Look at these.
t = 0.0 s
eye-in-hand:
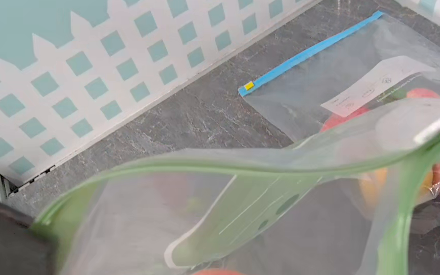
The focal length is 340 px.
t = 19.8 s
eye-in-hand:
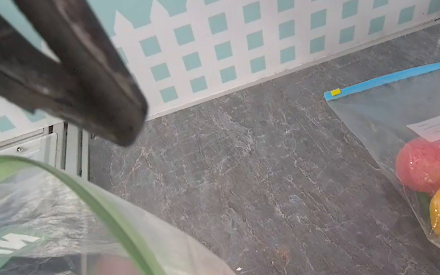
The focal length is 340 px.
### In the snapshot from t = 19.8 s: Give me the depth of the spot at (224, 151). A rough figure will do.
The depth is 21 inches.

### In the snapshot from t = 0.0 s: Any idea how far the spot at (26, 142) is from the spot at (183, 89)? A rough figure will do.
approx 11 inches

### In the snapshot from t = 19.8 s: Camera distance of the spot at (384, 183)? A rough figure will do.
Depth: 18 inches.

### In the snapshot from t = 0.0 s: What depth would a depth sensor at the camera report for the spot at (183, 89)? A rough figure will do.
Roughly 24 inches.

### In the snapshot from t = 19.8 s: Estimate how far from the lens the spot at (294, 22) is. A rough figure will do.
25 inches.

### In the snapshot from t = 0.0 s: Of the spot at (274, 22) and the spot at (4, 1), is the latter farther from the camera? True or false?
False

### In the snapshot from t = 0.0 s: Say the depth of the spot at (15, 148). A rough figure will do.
Its depth is about 23 inches.

